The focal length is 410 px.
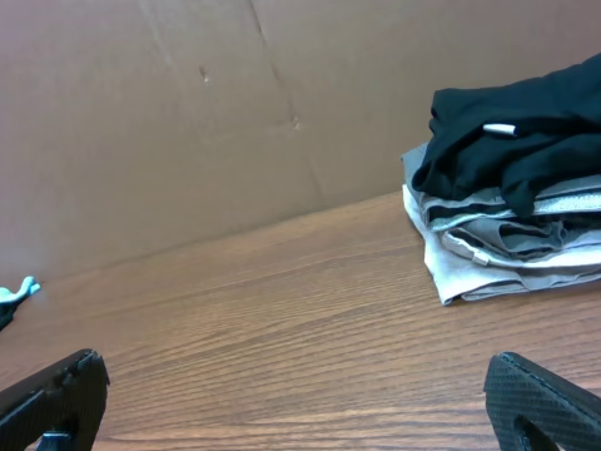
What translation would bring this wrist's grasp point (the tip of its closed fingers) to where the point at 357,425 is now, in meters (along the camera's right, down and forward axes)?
(0.042, 0.109, 0.197)

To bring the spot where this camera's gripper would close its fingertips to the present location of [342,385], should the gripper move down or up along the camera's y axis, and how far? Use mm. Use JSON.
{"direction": "down", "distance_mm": 94}

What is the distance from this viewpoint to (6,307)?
713mm

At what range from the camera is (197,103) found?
1.970ft

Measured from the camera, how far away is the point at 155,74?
1.922ft

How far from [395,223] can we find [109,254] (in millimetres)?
529

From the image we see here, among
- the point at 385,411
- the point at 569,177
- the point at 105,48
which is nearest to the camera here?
the point at 385,411

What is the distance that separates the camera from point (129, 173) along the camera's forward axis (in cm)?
66.7

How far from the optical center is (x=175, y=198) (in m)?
0.678

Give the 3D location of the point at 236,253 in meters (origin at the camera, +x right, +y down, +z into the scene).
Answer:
(-0.098, 0.043, 0.615)

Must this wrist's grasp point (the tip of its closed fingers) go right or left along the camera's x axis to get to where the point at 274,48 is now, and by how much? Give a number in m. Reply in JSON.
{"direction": "left", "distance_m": 0.034}

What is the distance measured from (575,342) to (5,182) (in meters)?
0.842

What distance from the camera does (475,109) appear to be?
38.3 centimetres

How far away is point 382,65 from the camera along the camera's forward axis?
0.550 meters

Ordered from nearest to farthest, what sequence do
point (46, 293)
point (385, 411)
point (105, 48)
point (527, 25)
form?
point (385, 411) → point (527, 25) → point (105, 48) → point (46, 293)

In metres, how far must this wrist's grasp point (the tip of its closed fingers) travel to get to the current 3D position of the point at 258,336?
0.338

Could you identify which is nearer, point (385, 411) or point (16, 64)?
point (385, 411)

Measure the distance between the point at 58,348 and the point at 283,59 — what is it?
499 mm

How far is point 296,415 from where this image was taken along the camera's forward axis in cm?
31.7

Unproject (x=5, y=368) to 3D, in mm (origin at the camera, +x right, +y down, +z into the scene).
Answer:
(-401, 195, 543)

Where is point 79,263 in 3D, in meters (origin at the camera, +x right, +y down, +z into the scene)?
(-0.423, 0.073, 0.769)

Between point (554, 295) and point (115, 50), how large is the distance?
2.021 ft

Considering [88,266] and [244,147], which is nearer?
[244,147]

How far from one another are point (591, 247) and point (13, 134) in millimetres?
798

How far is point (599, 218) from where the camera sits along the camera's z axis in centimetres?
32.0

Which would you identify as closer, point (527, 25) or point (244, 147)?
point (527, 25)

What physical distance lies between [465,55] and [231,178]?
0.378 m
